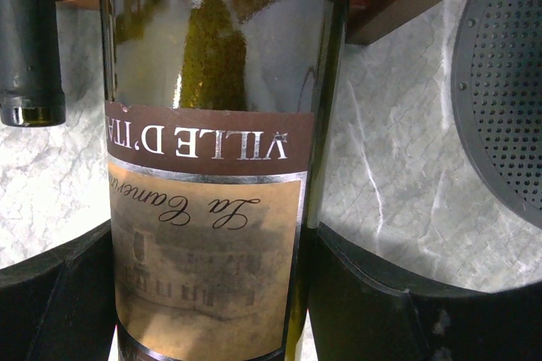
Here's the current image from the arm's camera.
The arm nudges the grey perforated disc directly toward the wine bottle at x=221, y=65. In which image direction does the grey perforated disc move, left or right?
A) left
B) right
A
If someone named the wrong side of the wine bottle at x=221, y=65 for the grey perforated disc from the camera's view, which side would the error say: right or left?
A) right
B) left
B
